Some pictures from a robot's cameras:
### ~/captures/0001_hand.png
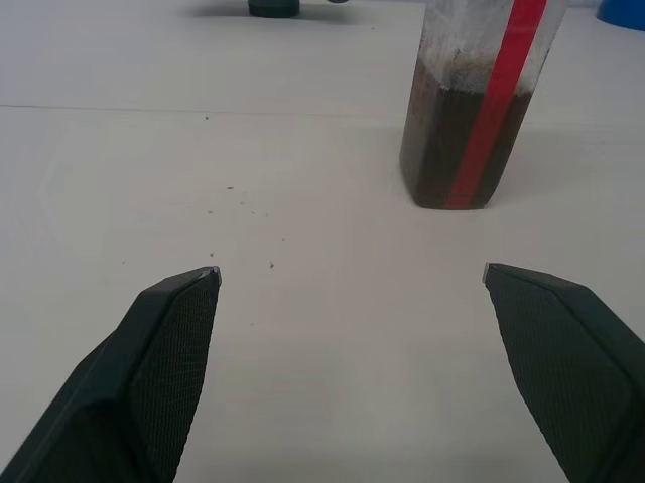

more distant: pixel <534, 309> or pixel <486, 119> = pixel <486, 119>
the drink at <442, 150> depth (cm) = 18.4
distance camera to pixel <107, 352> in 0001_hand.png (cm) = 6.3
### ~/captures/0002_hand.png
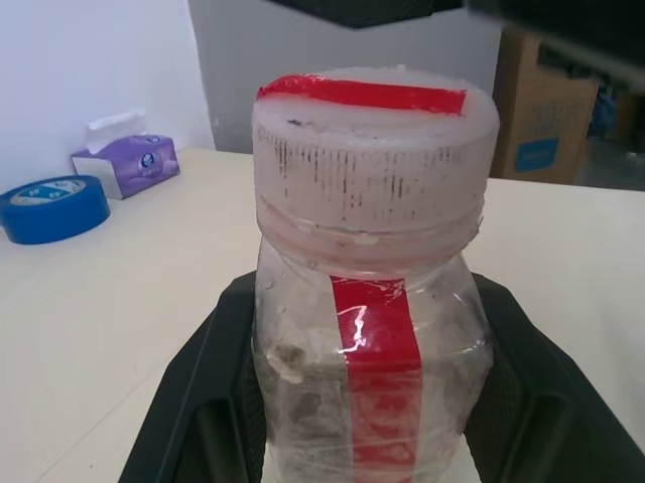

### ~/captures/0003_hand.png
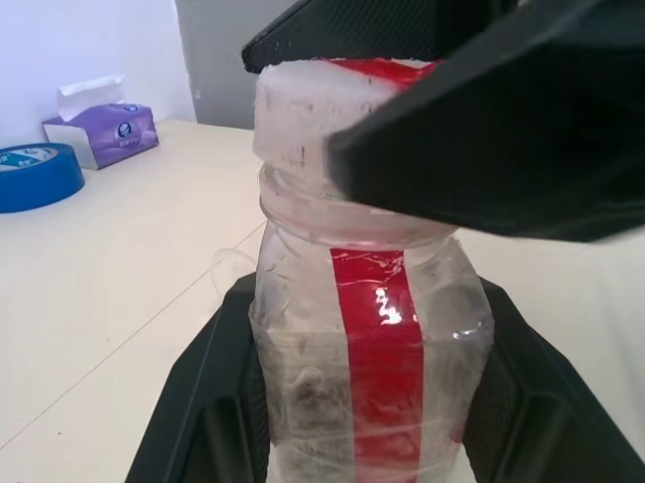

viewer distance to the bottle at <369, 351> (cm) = 5.8
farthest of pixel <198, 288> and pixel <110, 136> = pixel <110, 136>
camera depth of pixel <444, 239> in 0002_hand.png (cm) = 6.0
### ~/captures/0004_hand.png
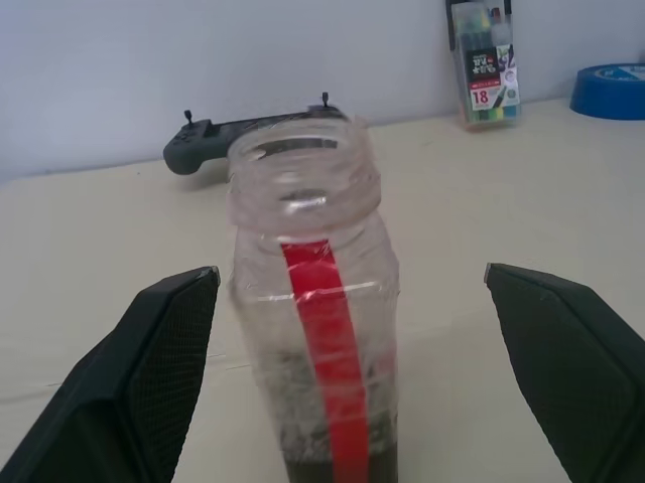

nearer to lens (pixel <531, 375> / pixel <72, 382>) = pixel <72, 382>
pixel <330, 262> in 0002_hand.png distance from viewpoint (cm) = 6.1
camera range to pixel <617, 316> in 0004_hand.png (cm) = 6.7
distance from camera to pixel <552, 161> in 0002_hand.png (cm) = 96.7
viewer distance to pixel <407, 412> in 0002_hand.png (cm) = 6.4
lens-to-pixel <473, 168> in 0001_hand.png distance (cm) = 19.0
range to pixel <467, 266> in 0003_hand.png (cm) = 6.8
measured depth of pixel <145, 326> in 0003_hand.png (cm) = 28.7
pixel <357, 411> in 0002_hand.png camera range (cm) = 6.4
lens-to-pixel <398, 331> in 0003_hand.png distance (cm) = 5.7
